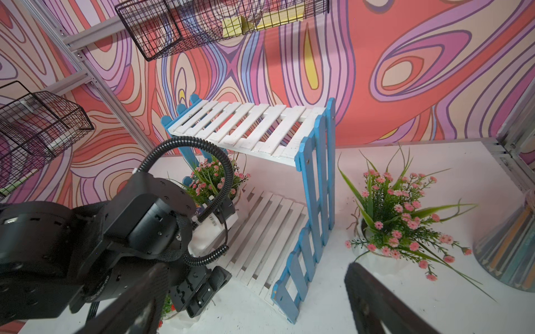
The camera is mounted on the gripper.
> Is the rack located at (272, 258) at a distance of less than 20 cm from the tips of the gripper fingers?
no
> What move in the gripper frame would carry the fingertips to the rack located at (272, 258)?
right 2.7 cm / down 26.2 cm / forward 22.1 cm
